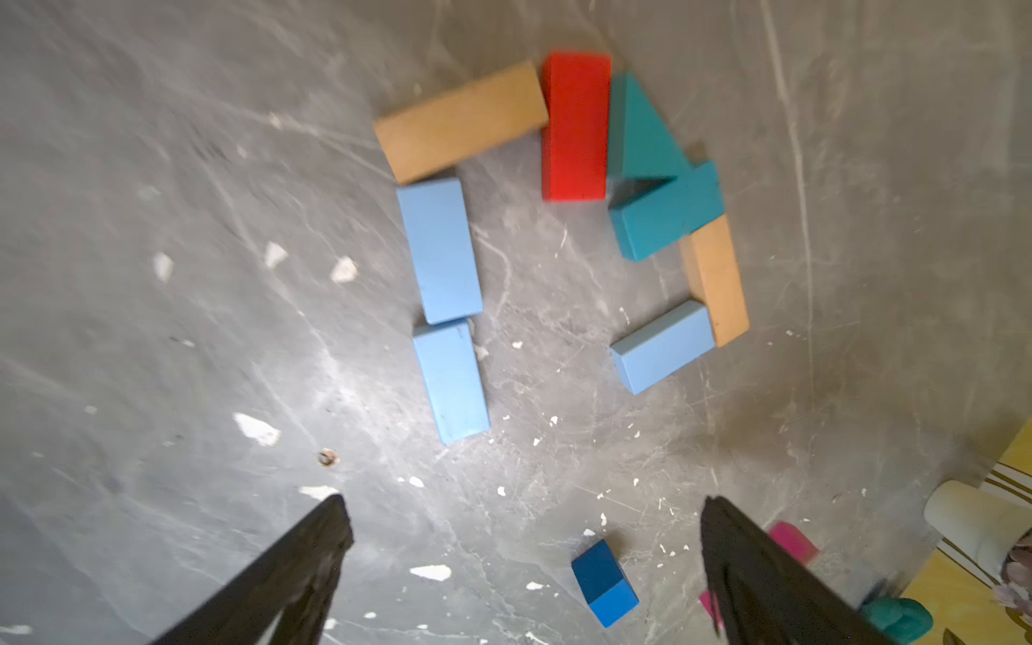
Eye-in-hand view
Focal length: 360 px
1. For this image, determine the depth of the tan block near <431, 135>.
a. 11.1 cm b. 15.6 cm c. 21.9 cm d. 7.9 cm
b.
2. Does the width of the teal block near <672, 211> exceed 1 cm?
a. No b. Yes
b.
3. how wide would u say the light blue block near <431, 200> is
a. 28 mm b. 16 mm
a.
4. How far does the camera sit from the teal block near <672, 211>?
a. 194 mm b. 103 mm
a.
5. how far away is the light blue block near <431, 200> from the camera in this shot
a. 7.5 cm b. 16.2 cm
b.
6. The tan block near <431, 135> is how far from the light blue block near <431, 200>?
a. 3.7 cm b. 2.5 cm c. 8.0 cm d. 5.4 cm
b.
